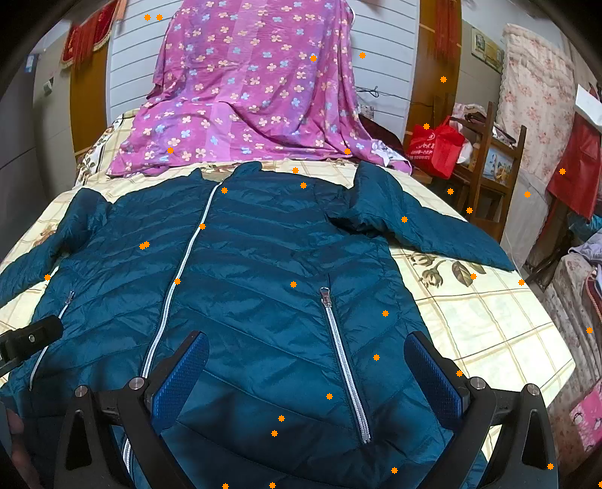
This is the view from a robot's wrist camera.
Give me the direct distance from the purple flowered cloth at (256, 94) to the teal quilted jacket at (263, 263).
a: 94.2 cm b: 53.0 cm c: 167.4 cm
a

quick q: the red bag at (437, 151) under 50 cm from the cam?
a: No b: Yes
a

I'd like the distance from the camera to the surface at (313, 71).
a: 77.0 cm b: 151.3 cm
a

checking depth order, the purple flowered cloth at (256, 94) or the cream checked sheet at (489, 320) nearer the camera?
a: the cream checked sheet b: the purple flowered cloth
a

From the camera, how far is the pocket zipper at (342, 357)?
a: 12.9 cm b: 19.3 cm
b

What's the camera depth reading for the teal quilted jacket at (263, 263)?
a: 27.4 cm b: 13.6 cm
a

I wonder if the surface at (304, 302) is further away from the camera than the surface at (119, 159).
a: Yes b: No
b

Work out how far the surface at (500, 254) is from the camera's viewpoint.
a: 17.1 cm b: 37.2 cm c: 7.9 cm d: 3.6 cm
b

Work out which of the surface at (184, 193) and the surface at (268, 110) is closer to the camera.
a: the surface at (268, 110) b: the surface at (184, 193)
b

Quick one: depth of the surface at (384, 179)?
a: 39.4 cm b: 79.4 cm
a

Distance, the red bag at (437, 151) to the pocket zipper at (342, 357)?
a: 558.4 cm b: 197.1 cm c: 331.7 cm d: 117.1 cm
d

